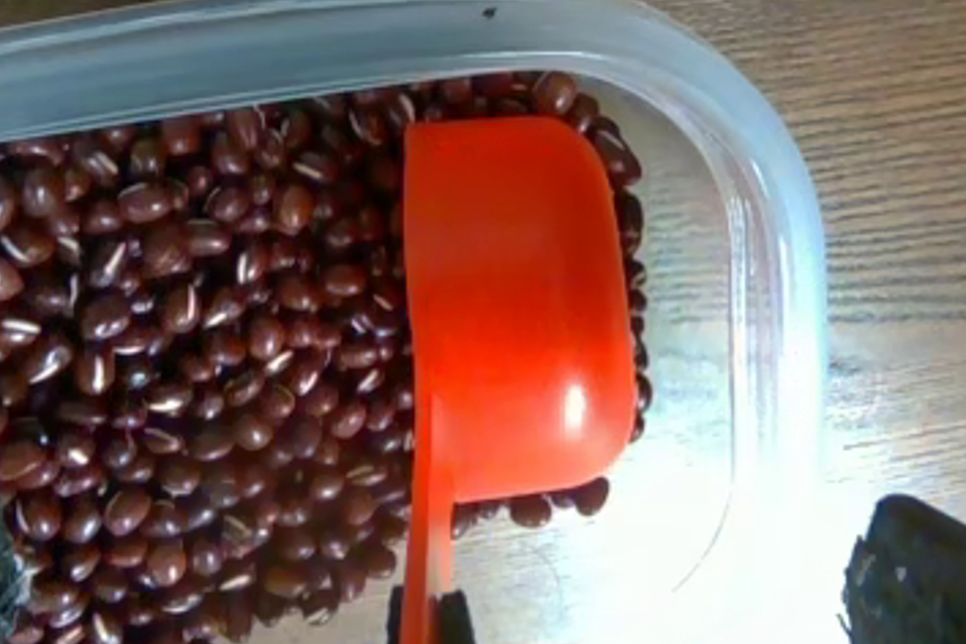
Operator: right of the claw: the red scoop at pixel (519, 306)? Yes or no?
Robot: Yes
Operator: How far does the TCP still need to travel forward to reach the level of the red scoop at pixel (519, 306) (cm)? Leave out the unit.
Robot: 3.6
